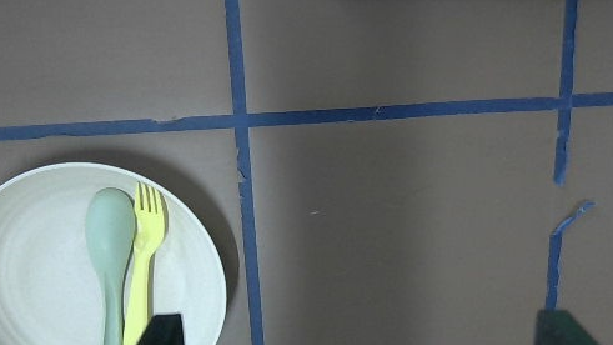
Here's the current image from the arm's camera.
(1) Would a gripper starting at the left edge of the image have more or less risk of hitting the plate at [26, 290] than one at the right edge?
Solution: more
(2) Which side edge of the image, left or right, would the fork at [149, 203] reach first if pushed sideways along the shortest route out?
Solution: left
